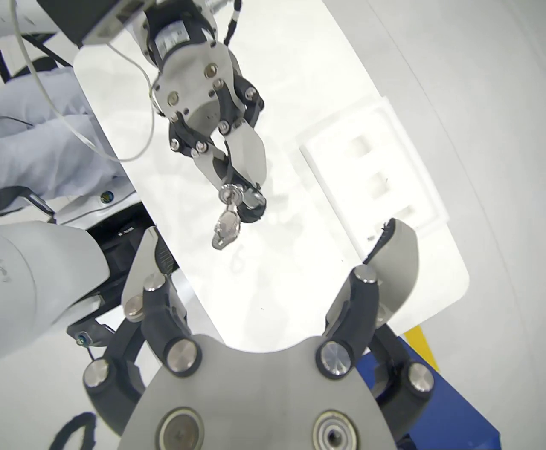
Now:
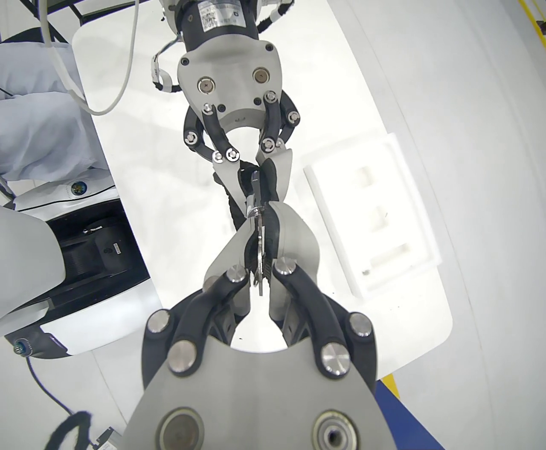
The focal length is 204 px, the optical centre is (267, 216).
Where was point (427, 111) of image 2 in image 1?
[436, 61]
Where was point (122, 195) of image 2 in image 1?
[143, 198]
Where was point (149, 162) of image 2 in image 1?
[160, 165]
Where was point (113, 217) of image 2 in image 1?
[140, 218]
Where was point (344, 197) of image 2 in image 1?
[342, 170]
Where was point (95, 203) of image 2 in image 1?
[123, 209]
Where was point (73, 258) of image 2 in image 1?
[114, 258]
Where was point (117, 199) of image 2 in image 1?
[140, 202]
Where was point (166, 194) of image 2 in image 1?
[180, 192]
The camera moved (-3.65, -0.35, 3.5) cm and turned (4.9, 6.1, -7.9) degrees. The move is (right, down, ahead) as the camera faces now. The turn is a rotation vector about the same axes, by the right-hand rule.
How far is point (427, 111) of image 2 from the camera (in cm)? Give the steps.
Match in image 1: (436, 61)
Lens distortion: too large to triangulate
Estimated depth: about 115.8 cm
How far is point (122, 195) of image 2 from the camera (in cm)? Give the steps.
Match in image 1: (143, 198)
Lens distortion: small
With the camera's turn undone = (143, 198) rotated by (-4.9, -6.1, 7.9) degrees = (115, 195)
Disparity in x = 115 - 122 = -7 px, too small to triangulate
Estimated depth: about 40.3 cm
